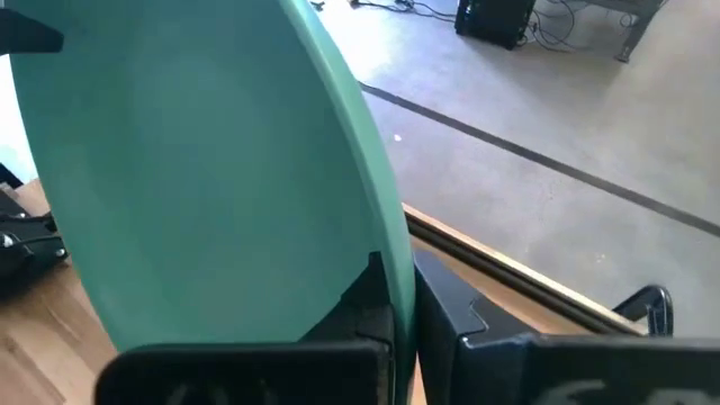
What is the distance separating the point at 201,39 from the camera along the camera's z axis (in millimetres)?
124

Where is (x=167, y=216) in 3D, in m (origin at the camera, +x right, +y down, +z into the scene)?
(-0.093, 0.006, 0.170)

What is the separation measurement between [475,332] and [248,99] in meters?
0.102

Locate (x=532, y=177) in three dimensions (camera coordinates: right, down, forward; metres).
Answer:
(0.835, -0.132, 1.824)

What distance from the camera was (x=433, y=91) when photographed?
2277 millimetres

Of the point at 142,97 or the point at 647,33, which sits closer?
the point at 142,97

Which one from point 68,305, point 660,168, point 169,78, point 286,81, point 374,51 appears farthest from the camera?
point 374,51

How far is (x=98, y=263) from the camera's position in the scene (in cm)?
18.2

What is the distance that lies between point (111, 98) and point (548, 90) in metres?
2.569

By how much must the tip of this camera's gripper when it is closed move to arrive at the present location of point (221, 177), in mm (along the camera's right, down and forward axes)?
(-68, -29, 36)

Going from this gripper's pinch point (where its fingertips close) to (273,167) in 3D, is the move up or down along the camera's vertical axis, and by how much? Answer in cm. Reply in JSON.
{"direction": "up", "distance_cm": 3.1}

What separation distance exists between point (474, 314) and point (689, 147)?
102.18 inches

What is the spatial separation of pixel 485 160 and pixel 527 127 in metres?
0.396

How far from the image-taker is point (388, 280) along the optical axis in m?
0.080

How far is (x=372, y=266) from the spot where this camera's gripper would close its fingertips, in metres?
0.021

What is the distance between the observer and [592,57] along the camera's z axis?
8.332 feet

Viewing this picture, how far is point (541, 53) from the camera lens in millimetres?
2570

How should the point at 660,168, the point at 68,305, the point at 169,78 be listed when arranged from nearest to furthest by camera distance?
1. the point at 169,78
2. the point at 68,305
3. the point at 660,168

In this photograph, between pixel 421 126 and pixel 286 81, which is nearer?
pixel 286 81

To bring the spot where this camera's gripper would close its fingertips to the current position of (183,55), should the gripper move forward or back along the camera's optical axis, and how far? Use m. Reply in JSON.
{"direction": "forward", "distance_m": 0.023}

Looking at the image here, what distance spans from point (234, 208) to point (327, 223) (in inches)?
1.93

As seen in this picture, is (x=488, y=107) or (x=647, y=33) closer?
(x=488, y=107)

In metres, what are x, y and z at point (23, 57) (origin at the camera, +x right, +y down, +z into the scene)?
(-0.151, -0.064, 0.159)

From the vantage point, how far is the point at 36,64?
160 mm

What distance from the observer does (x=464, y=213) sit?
1.674 m

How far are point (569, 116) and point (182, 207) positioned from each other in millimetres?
2405

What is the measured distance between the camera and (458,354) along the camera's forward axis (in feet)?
0.198
